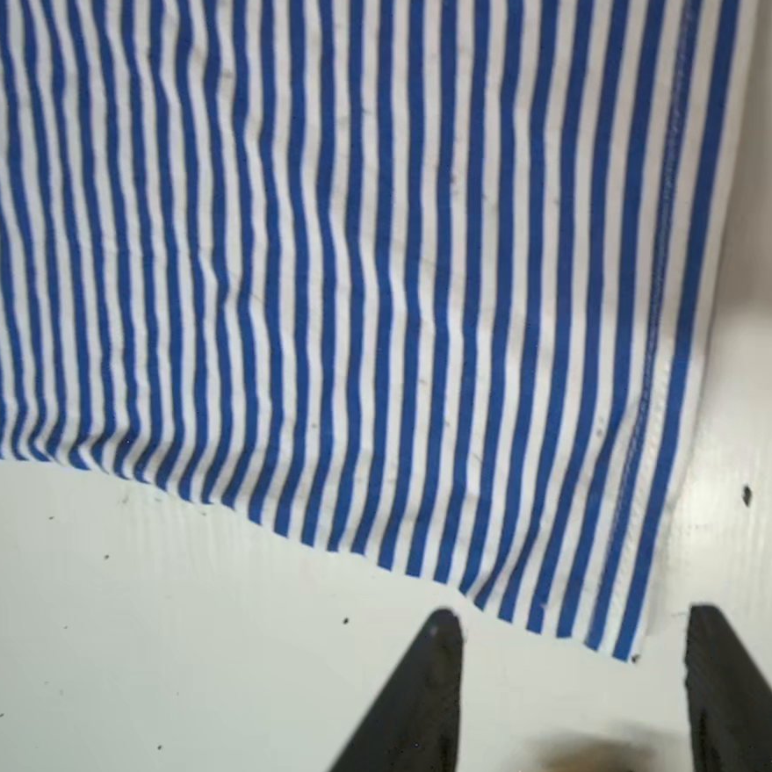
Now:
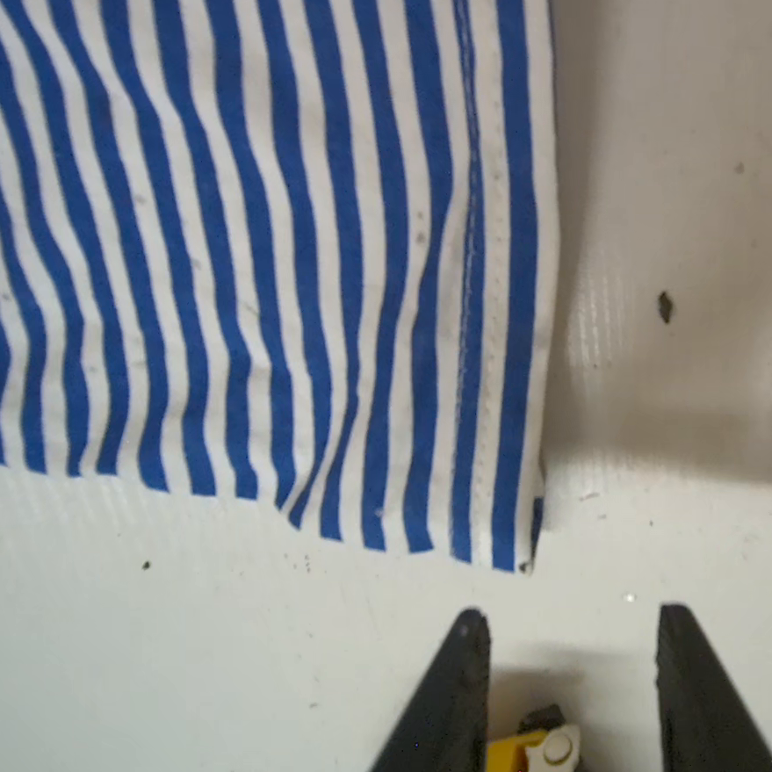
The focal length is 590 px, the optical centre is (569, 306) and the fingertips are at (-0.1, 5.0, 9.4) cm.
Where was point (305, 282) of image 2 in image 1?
[517, 447]
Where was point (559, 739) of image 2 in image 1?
out of view
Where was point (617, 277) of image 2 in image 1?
[718, 473]
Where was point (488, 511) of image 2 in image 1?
[619, 615]
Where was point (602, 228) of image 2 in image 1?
[715, 444]
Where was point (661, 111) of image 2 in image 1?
[758, 383]
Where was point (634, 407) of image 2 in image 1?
[719, 557]
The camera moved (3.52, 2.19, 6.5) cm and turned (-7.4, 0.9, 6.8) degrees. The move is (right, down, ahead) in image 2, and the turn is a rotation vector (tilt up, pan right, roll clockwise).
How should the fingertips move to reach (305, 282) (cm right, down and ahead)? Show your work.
In image 1: (517, 447)
Lens distortion: small
Corrected for the turn = (517, 447) rotated by (7.4, -0.9, -6.8) degrees = (521, 374)
Parallax in x = 521 - 305 = 216 px
Pixels from centre = 521 - 569 = -48 px
Depth = (focal length · move right - pixels from centre · move ahead) / parallax = (590 · 3.52 - (-48) · 6.5) / 216 = (2076.8 - (-312)) / 216 = 2388.8 / 216 = 11.1 cm
Right of the camera = (x - centre x) · depth / focal length = (305 - 569) · 11.1 / 590 = -5.0 cm
Down from the camera = (y - centre y) · depth / focal length = (282 - 306) · 11.1 / 590 = -0.5 cm
Offset = (right, down, depth) - fingertips = (-5.0, -0.5, 11.1) - (-0.1, 5.0, 9.4) = (-4.9, -5.5, 1.7) cm
Between the fingers? no
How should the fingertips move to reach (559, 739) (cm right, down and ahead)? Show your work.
In image 1: out of view, so can't triangulate
Depth ≈ 13.4 cm
Right of the camera ≈ -0.3 cm
Down from the camera ≈ 9.2 cm
Offset = (right, down, depth) - fingertips = (-0.3, 9.2, 13.4) - (-0.1, 5.0, 9.4) = (-0.2, 4.2, 4.0) cm
Between the fingers? no
